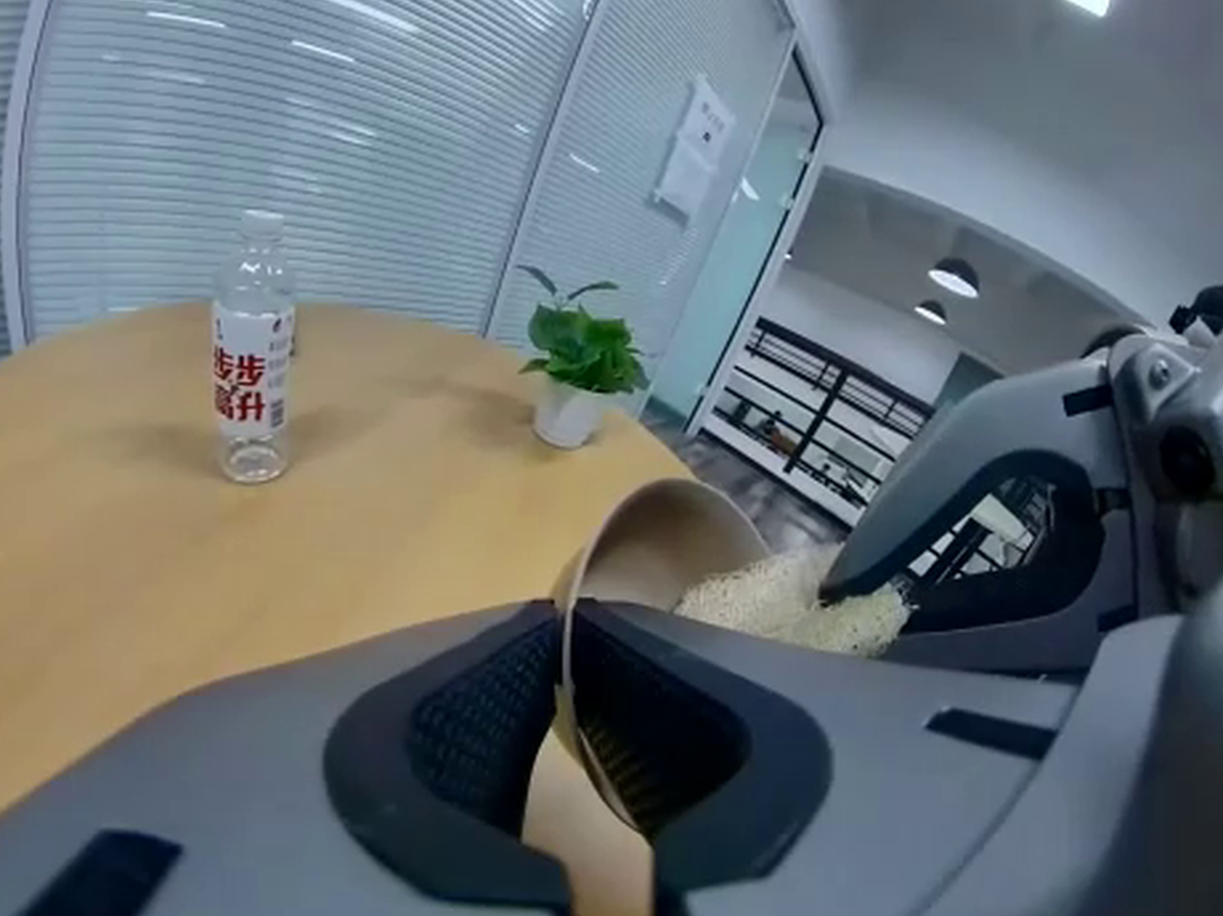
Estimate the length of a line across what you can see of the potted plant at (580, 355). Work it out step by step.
Actual span ≈ 12.2 cm
Opposite edges: (539, 357), (637, 354)
Span in the image = sqrt((637 - 539)^2 + (357 - 354)^2) = 98 px
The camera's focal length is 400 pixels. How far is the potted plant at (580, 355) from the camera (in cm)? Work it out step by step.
Distance from the camera = focal length * actual span / span in the image = 400 * 12.2 / 98 = 49.8 cm
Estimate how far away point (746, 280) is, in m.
2.303
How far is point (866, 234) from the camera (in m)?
2.791
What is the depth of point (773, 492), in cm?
254.2
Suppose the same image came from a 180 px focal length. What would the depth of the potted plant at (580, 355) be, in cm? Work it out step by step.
Distance from the camera = focal length * actual span / span in the image = 180 * 12.2 / 98 = 22.4 cm
